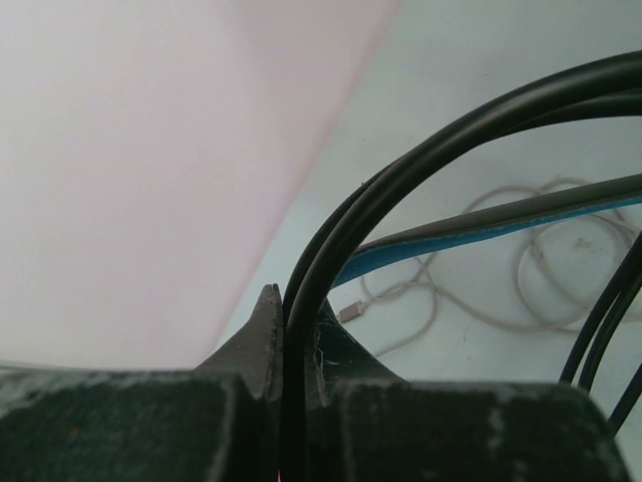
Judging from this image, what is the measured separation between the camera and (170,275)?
0.697 metres

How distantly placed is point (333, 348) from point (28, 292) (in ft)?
2.189

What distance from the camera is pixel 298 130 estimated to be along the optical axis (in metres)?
0.690

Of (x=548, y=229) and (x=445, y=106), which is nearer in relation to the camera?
(x=548, y=229)

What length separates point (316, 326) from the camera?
103 millimetres

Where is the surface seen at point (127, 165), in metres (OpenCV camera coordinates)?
(-0.270, -0.106, 0.589)

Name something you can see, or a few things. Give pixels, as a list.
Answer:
- black cord [436, 141]
- bright blue underside [467, 237]

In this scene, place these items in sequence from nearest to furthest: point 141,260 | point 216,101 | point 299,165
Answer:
point 216,101, point 141,260, point 299,165

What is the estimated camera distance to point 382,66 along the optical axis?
66.3 cm

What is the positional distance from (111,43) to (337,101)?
339 mm

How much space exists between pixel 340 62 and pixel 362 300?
374mm

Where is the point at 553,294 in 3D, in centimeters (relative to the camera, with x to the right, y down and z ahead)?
(20.5, 4.8, 38.8)

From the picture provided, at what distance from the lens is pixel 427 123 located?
1.835 ft

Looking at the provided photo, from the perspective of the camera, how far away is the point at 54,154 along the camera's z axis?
0.540m

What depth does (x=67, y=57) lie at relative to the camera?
50.2cm

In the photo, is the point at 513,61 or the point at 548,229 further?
the point at 513,61

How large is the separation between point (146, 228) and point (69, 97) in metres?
0.207

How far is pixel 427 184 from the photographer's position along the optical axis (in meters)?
0.532
